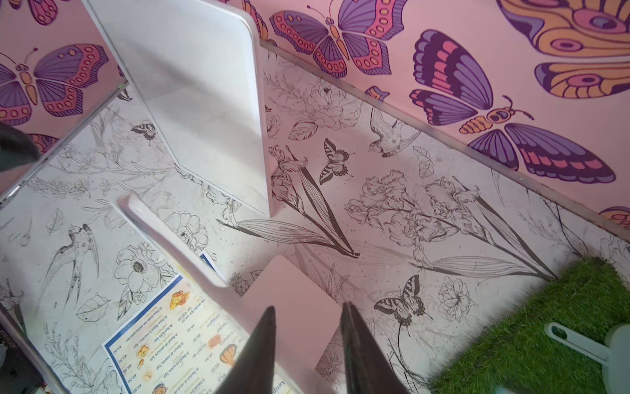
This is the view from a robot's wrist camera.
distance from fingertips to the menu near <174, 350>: 40.0 cm
